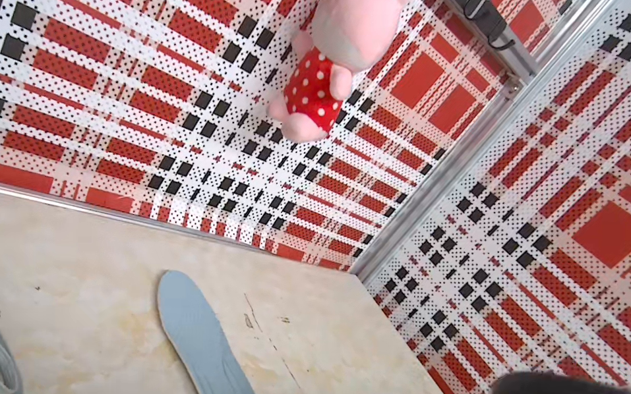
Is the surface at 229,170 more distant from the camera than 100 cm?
no
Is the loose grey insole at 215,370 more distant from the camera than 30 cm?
yes
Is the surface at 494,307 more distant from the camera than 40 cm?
yes
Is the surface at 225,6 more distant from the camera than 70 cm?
no
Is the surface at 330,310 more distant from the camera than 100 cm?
no
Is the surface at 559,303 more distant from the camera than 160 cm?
no
